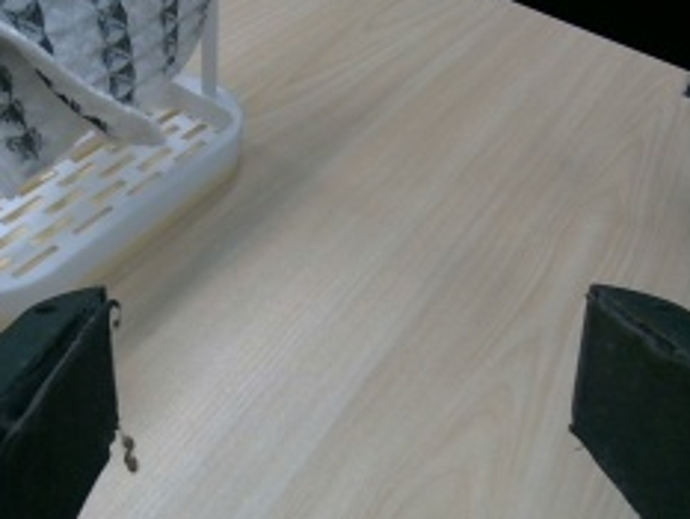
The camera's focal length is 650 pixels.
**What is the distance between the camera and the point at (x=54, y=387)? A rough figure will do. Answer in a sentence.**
In this image, the depth of the point at (x=54, y=387) is roughly 71 mm.

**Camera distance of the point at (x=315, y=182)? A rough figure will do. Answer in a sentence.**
Looking through the camera, the point at (x=315, y=182) is about 328 mm away.

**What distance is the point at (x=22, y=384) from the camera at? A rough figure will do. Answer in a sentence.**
From the viewpoint of this photo, the point at (x=22, y=384) is 67 mm away.

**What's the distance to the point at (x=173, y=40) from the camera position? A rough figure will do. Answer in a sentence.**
Along the camera's viewing axis, the point at (x=173, y=40) is 246 mm out.

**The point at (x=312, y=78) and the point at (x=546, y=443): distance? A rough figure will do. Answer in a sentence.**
Taking depth into account, the point at (x=312, y=78) and the point at (x=546, y=443) are 250 mm apart.

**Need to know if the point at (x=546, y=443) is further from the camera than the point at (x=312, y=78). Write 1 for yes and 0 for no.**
0

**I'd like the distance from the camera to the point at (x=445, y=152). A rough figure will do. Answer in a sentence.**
The depth of the point at (x=445, y=152) is 363 mm.

